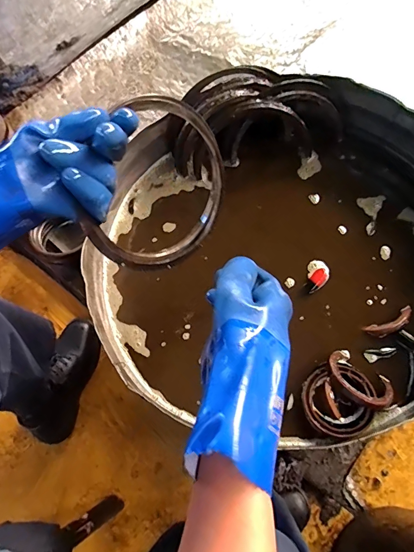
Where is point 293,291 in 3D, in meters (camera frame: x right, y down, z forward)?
(0.127, 0.022, 0.548)

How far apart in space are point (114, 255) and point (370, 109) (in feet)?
1.614

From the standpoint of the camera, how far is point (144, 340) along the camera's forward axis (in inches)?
20.75

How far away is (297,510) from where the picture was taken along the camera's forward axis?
628 millimetres

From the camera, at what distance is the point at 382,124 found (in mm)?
613

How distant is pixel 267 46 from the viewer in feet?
3.959

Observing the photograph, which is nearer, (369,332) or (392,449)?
(369,332)

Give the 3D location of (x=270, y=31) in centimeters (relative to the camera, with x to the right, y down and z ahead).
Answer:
(21.2, -81.6, 124.5)

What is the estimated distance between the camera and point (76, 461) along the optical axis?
742mm

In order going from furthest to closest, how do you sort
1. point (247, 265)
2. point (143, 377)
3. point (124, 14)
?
1. point (124, 14)
2. point (143, 377)
3. point (247, 265)

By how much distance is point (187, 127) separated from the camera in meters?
0.583

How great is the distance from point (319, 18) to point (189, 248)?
1245 mm

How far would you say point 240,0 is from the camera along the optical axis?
1303mm

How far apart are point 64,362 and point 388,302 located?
1.970 ft

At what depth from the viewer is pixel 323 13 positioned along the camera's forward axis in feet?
4.199

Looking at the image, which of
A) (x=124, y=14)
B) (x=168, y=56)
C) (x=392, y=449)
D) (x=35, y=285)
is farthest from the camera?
(x=124, y=14)

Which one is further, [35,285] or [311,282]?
[35,285]

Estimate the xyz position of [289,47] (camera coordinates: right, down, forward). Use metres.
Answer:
(0.267, -0.735, 1.203)

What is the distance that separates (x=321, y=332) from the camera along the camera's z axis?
0.517 meters

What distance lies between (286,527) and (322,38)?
4.393 feet

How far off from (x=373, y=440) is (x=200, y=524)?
0.550 metres

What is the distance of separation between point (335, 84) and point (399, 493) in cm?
70.7

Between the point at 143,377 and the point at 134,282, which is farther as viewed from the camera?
the point at 134,282
